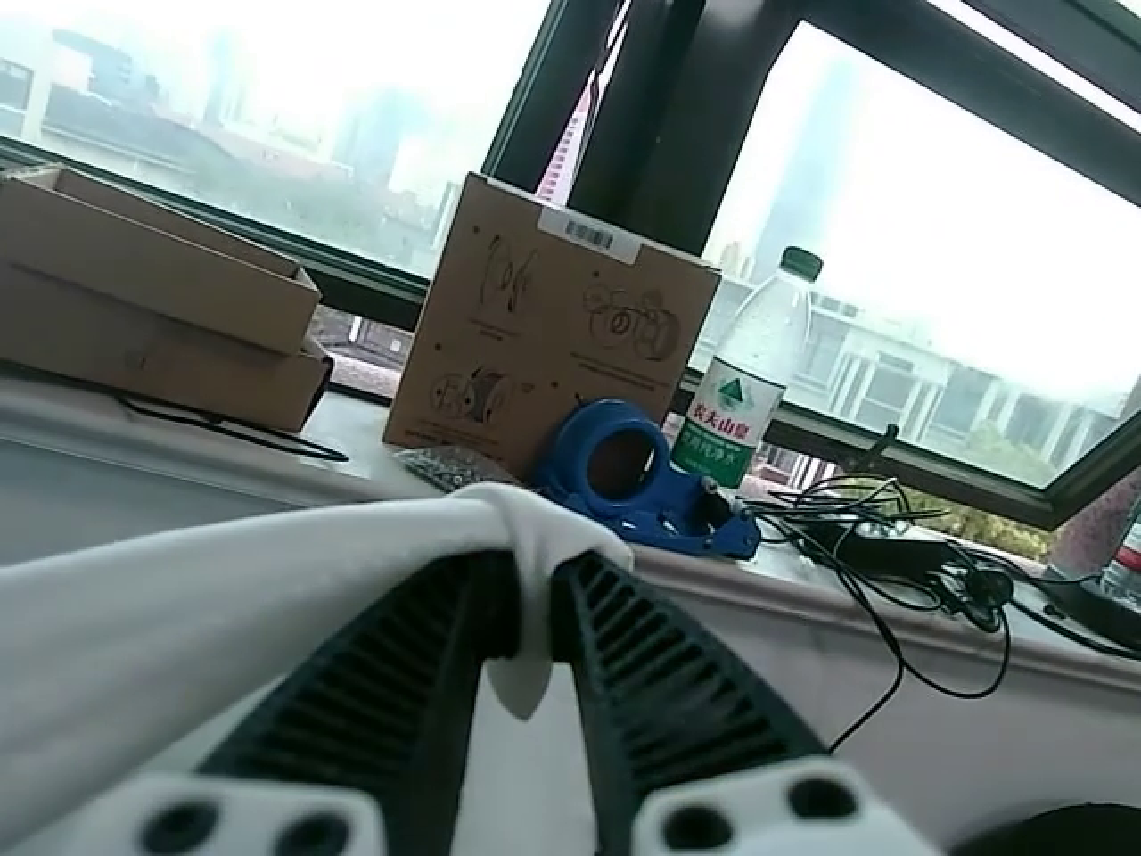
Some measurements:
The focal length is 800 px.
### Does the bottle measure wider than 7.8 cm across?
No.

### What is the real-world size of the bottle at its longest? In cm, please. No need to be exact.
17

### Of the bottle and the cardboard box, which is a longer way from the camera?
bottle

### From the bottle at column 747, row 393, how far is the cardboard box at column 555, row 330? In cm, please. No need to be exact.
17

